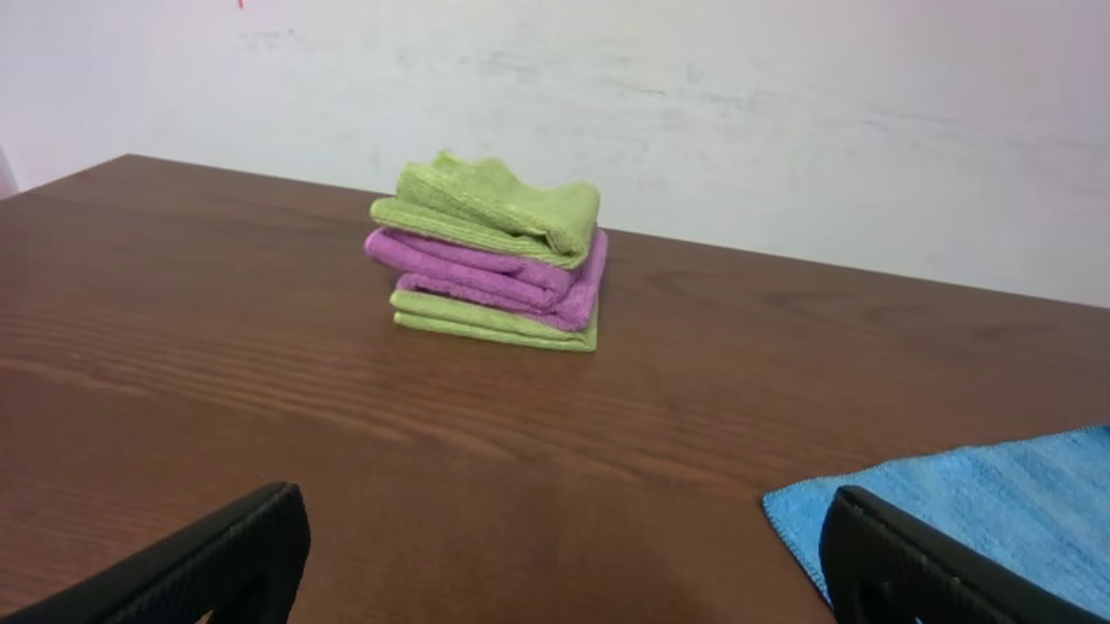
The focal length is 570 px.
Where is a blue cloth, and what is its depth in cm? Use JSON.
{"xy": [1015, 494], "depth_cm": 34.7}
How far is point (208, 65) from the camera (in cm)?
62.8
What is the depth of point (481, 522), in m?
0.287
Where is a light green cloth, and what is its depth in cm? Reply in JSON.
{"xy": [463, 205], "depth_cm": 38.9}
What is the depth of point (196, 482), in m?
0.286
